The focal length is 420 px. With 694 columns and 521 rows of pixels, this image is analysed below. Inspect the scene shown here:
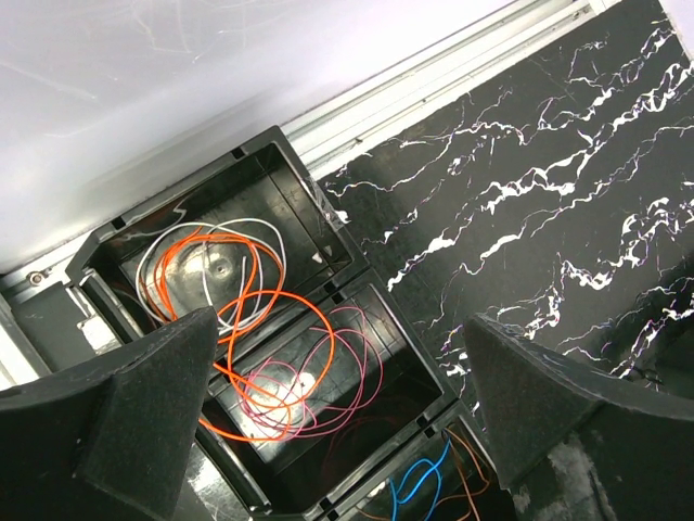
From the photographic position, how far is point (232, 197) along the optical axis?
35.3 centimetres

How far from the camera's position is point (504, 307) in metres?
0.421

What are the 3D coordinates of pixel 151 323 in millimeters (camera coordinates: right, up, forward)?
(-154, -46, 328)

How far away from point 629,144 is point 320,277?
0.385 m

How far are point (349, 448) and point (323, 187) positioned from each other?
8.70 inches

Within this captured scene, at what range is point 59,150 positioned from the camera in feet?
0.757

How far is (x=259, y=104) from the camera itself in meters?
0.334

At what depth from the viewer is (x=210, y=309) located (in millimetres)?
140

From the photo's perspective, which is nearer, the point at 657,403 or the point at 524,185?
the point at 657,403

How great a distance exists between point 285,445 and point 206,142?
0.858 feet

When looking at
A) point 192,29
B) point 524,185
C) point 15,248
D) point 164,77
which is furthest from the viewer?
point 524,185

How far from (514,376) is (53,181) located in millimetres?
282

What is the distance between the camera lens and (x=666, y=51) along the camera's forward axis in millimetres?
491

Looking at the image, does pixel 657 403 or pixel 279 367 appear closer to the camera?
pixel 657 403

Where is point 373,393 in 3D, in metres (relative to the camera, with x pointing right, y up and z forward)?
(0.022, -0.115, 0.378)

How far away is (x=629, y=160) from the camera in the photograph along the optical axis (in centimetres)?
47.0

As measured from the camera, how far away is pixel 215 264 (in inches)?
13.80
